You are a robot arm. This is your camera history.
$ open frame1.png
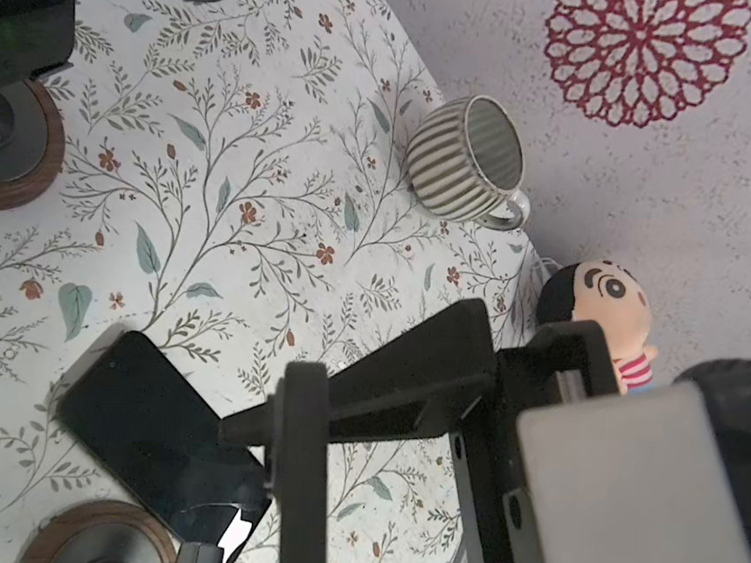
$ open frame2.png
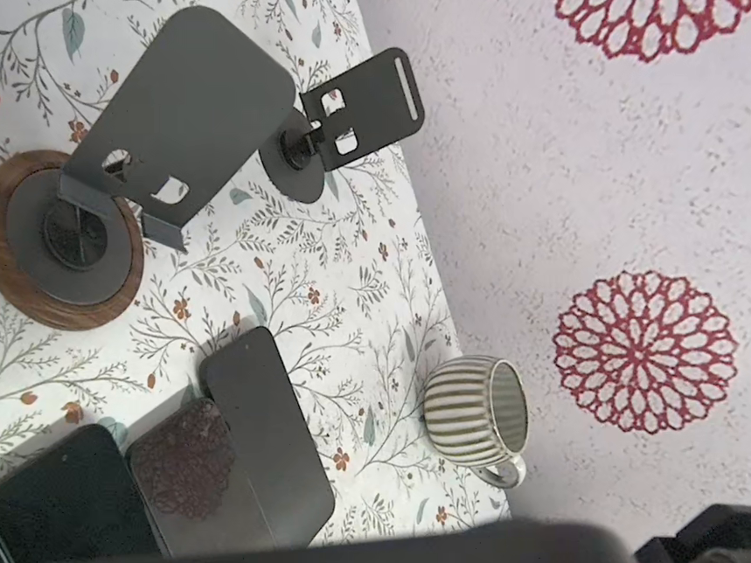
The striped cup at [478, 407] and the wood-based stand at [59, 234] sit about 14.8 inches from each other.
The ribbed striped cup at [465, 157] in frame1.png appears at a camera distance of 19.8 inches.
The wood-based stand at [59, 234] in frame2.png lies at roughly 12.2 inches from the camera.
